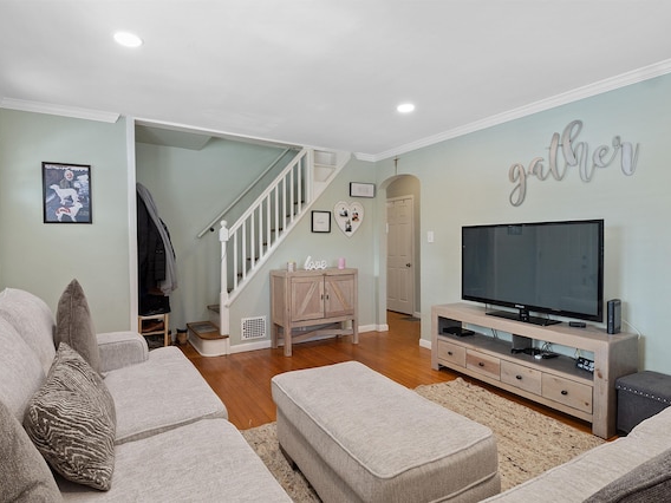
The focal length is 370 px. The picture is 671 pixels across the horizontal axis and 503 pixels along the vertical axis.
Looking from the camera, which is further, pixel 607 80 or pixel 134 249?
pixel 134 249

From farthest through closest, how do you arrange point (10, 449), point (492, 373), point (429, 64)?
point (492, 373), point (429, 64), point (10, 449)

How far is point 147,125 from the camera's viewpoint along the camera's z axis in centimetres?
377

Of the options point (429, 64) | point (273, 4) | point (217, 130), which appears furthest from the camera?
point (217, 130)

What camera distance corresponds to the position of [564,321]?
3048 mm

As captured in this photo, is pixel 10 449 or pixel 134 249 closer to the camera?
pixel 10 449

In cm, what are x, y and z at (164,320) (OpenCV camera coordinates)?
(-188, 76, 412)

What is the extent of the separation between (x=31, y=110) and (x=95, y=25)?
1.72m

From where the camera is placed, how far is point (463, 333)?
364 centimetres

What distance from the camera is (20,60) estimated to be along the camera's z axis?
2481 millimetres

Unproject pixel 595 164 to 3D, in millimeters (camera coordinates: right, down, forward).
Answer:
(2029, -675, 2918)

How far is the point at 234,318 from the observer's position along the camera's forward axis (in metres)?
4.34

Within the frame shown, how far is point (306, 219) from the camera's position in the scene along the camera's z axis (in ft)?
15.9

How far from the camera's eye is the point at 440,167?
14.1 feet

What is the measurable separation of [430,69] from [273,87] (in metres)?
1.19

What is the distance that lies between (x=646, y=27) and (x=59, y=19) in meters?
3.24

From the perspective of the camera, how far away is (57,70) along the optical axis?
261cm

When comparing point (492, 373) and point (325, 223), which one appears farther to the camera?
point (325, 223)

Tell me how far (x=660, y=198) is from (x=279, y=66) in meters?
2.77

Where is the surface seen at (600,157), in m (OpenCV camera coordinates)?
(2.05, -0.72, 2.89)

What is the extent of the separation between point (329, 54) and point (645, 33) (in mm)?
1849

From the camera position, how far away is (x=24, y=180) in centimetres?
320

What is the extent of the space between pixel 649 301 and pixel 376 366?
230cm
